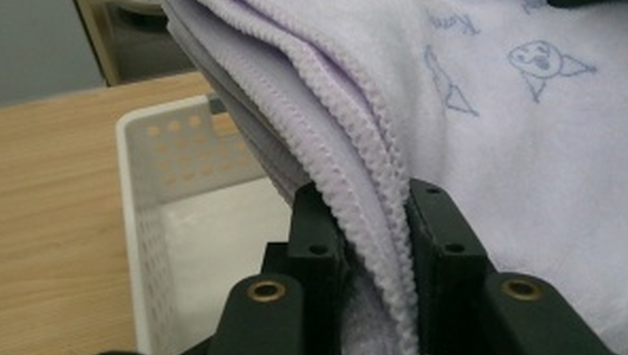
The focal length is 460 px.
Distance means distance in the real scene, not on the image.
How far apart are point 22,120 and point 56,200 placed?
0.136 m

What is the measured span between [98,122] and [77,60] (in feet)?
3.452

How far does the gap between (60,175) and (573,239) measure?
40.3 cm

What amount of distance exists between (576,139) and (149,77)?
1627 millimetres

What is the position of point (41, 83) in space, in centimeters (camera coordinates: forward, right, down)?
(133.6, -78.7, -27.0)

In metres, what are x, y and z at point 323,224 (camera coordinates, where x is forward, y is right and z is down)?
(0.086, 0.002, 0.009)

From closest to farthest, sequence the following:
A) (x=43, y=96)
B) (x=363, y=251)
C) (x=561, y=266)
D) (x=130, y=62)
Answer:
(x=363, y=251)
(x=561, y=266)
(x=43, y=96)
(x=130, y=62)

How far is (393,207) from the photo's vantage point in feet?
0.296

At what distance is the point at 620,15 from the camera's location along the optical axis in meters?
0.166

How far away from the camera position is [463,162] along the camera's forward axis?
0.387 feet

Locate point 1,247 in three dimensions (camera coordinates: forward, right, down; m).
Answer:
(0.342, -0.234, 0.052)

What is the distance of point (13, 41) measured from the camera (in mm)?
1237

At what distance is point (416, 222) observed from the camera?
8.7 centimetres

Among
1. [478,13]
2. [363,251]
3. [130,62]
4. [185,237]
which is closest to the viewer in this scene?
[363,251]

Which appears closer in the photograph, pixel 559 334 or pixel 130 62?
pixel 559 334

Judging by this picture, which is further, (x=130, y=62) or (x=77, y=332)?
(x=130, y=62)

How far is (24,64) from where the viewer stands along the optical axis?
1.284 meters

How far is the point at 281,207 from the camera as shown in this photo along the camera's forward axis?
367 mm

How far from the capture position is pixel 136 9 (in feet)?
5.981

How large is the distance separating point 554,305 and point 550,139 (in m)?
0.084

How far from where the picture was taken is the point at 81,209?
0.370 m

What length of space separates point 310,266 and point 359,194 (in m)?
0.020

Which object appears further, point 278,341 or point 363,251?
point 363,251
